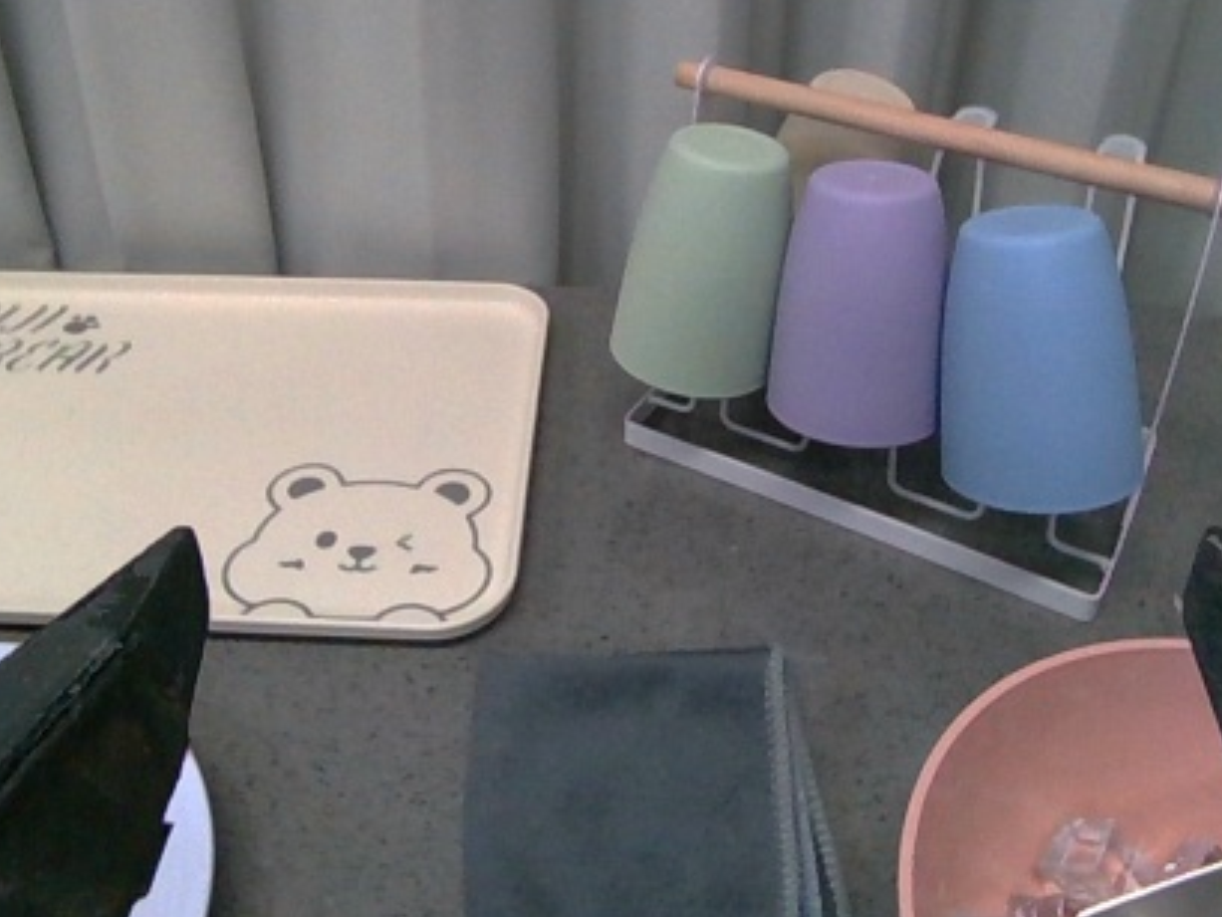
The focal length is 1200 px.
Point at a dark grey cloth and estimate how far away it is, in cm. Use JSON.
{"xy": [649, 843], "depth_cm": 39.9}
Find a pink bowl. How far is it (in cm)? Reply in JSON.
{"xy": [1100, 727], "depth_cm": 36.5}
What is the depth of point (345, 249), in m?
0.739
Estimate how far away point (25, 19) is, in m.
0.687
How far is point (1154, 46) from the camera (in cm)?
67.1
